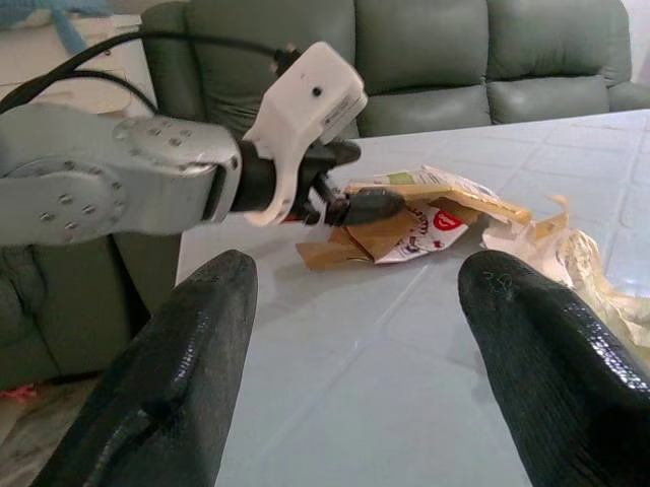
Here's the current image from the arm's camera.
Is distance camera to the spot at (592,223) smaller than 78 cm?
yes
Work out how far the spot at (447,228) is from the camera's viewpoint. Give it in cm.
around 32.8 cm
In terms of depth, which comes first from the camera: the spot at (263,331) or the spot at (567,238)?
the spot at (263,331)
Relative to the spot at (304,443), how far back does the spot at (299,291) sit? Give it in cm.
around 9.4 cm
At what distance from the camera does the spot at (19,93) appear? Give it in cm.
around 22.9 cm
Please estimate how far the spot at (592,223) lies from the spot at (263,331). Give it in cm.
around 29.4 cm
